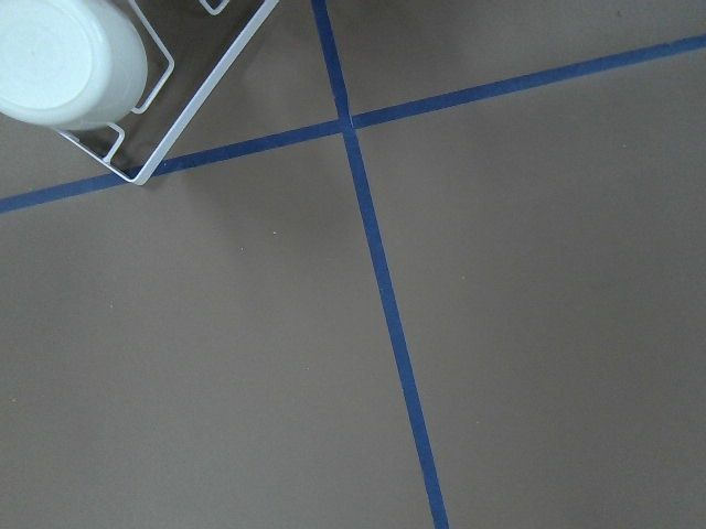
[request] how far apart the surface at (118, 433) and the cup rack at (203, 94)
Answer in centimetres. A rough figure will do. Spell it out.
[reply] Twenty-five centimetres.
[request] how far apart the surface at (30, 243) and the surface at (239, 377)
Answer in centimetres. A rough figure will do. Spell it out.
[reply] Eighteen centimetres.
[request] how far apart the surface at (385, 126) and the surface at (196, 57)
Answer in centimetres. A rough figure will do. Spell it out.
[reply] Fourteen centimetres.
[request] how far apart the surface at (637, 301) and the surface at (297, 36)
Answer in centimetres. A rough figure will do. Spell it out.
[reply] Thirty centimetres.
[request] Along the viewing direction, how far away is the cup rack at (203, 94) in centimetres? A rough figure will do. Spell it out.
[reply] Thirty-five centimetres.
